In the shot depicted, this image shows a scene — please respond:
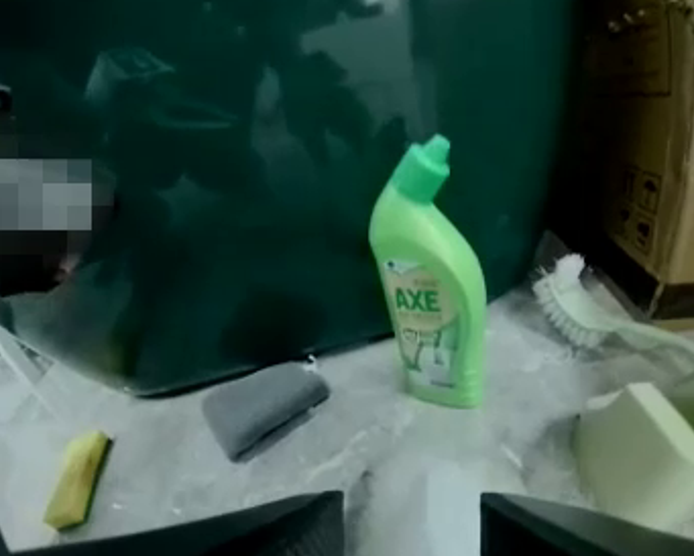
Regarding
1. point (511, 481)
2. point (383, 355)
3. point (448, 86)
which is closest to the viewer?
point (511, 481)

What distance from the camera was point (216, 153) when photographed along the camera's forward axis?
0.831ft

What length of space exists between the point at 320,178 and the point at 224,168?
3.16 inches

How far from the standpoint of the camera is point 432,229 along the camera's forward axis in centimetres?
20.1

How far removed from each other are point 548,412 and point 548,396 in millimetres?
20

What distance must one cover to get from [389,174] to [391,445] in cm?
24.5

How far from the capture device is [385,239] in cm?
21.9

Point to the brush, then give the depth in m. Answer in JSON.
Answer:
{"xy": [585, 304], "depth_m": 0.279}

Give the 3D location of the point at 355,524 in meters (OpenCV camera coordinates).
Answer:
(-0.002, 0.189, 0.195)

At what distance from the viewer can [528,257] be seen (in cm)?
37.7

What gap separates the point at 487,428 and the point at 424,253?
0.557 ft

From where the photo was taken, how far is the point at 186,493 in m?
0.261

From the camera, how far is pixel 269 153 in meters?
0.258

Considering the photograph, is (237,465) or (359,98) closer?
(359,98)

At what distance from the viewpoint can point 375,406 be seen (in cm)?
29.4

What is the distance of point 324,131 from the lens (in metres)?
0.253

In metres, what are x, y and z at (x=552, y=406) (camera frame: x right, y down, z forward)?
(0.189, 0.116, 0.227)

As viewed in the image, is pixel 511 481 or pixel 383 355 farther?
pixel 383 355
